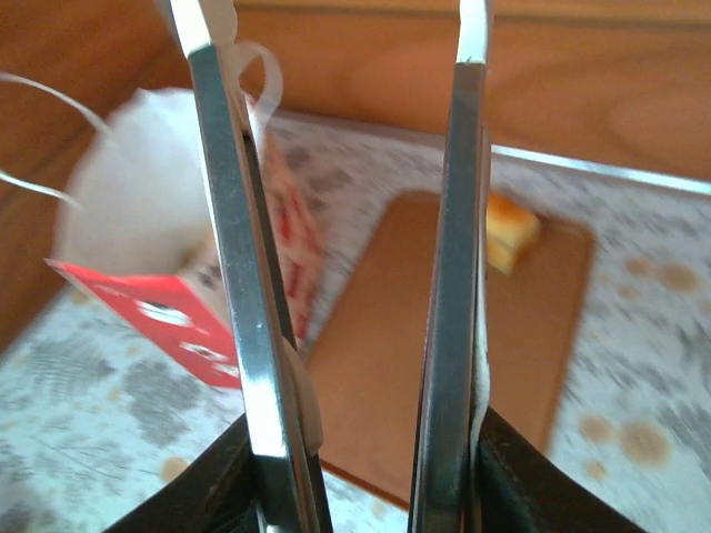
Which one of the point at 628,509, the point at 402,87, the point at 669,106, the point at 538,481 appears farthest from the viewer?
the point at 402,87

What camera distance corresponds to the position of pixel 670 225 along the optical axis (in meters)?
0.516

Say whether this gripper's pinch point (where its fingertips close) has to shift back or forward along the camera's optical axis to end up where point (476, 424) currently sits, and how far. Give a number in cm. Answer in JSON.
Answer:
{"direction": "back", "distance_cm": 2.2}

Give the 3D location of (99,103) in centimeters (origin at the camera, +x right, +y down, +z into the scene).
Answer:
(-41.0, -26.6, 68.2)

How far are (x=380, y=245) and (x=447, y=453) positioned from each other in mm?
515

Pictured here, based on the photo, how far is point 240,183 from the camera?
0.081m

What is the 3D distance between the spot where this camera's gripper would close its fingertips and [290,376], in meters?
0.028

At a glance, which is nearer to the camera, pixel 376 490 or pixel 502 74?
pixel 376 490

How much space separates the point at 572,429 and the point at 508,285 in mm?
168

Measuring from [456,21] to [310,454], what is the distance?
60.4cm

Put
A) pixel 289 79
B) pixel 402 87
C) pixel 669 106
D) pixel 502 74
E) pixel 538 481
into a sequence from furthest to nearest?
pixel 289 79, pixel 402 87, pixel 502 74, pixel 669 106, pixel 538 481

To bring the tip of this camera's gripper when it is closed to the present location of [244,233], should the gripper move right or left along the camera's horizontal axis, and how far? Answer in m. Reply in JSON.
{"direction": "left", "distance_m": 0.022}

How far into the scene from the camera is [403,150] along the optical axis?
68.1 cm

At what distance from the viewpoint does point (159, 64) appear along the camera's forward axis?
29.60 inches

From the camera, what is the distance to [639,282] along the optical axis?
0.485m

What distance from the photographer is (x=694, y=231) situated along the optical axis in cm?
50.5

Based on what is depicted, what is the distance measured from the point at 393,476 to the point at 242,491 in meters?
0.395

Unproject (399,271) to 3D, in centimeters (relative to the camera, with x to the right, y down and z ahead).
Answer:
(5.4, 0.1, 55.3)

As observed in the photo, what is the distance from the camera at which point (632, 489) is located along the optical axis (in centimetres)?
38.2

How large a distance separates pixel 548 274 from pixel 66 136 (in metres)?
0.717

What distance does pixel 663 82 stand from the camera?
49.1cm

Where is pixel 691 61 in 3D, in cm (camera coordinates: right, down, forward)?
(36.2, -22.6, 46.4)

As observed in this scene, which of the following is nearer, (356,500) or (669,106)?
(356,500)

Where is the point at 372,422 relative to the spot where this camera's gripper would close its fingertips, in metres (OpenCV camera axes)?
(0.014, 0.129, 0.362)

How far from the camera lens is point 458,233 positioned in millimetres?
81

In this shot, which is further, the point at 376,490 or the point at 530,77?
the point at 530,77

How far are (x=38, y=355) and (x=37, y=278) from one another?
0.464ft
